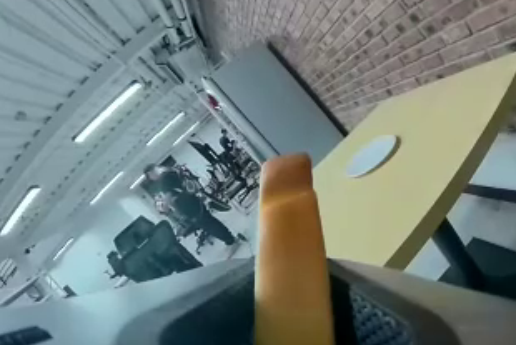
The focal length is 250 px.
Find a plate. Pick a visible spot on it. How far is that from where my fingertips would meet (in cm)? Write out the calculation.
Where the fingertips would meet: pixel (271, 261), depth ≈ 10.7 cm
Plate: pixel (370, 157), depth ≈ 60.8 cm
Forward = object depth − fingertip depth = 60.8 − 10.7 = 50.1 cm
Right of the fingertips ≈ 21.3 cm
Down from the fingertips ≈ -1.7 cm
Straight-line distance = √(forward² + right² + down²) = √(50.1² + 21.3² + (-1.7)²) = 54.5 cm
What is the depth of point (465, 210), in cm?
113.7
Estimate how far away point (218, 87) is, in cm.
188.4
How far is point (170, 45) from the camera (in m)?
3.656
